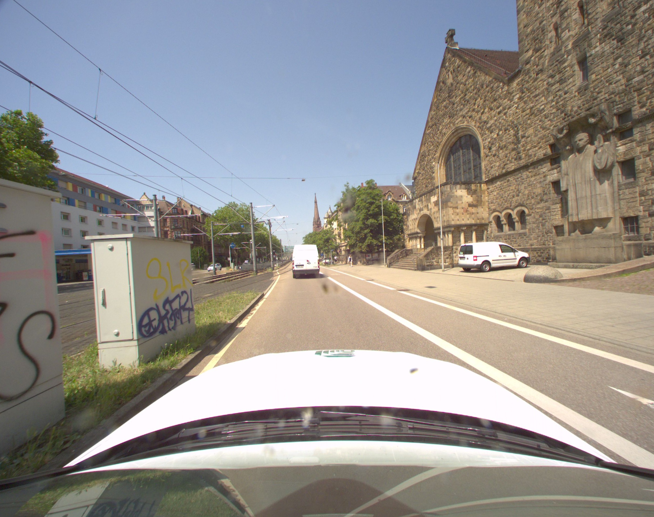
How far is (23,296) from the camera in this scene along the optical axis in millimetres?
2053

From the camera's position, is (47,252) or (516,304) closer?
(47,252)

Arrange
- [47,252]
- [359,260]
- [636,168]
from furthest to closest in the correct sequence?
[359,260] > [636,168] > [47,252]

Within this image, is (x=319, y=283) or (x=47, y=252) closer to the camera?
(x=47, y=252)

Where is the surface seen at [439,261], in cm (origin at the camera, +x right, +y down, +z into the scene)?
(848, 32, 1930)

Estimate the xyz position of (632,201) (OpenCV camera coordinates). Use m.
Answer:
(14.24, -2.59, 11.56)

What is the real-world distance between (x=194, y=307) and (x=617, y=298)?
1043cm

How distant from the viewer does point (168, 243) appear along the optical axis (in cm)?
410

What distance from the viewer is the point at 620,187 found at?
11951 millimetres

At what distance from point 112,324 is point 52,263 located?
134 centimetres

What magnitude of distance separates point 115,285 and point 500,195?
22.9 meters

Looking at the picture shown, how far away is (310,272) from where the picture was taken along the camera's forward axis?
693 inches

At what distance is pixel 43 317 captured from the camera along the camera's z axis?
2168 mm

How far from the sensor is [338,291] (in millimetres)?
10704

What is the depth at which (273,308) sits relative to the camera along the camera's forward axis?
7.46 metres

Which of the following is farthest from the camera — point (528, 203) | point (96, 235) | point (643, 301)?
point (528, 203)

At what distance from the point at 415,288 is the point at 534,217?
39.2 feet

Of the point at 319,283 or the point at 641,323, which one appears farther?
the point at 319,283

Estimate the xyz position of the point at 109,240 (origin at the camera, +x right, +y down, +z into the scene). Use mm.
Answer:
(-2996, -214, 3308)

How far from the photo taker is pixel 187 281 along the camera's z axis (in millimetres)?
4584

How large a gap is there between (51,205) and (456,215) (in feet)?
70.9

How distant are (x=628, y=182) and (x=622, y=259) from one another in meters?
3.64

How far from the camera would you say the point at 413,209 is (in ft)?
82.4
